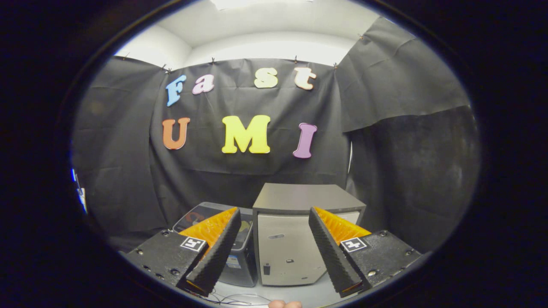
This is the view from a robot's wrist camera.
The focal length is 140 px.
Does the washing machine near (295, 239) fall at a range of less than 0.26 metres from the camera?
No
please estimate depth for the spot at pixel (203, 117)
[metres] Roughly is fine. Tell me briefly.
The depth is 0.97 metres.
Estimate the camera's range to the spot at pixel (332, 142). [metres] Roughly is fine. Tell me briefly.
Somewhere near 1.00 metres.
How far away from the viewer does the spot at pixel (211, 151) sit? [metres] Roughly is fine. Tell me briefly.
Its depth is about 0.99 metres.
Where along the depth axis is the spot at pixel (186, 103), counting from the camera? [metres] Roughly is fine. Tell me briefly.
Approximately 0.96 metres.
The spot at pixel (283, 117): more than 1.8 metres from the lens or not?
No
I want to know how far the washing machine near (295, 239) is from the spot at pixel (260, 175). [metres] Roughly is fine. Tell me briefly.
It's about 0.68 metres.
What's the distance from my viewpoint to the spot at pixel (322, 140)? [metres] Roughly is fine. Tell me briefly.
Somewhere near 1.00 metres.
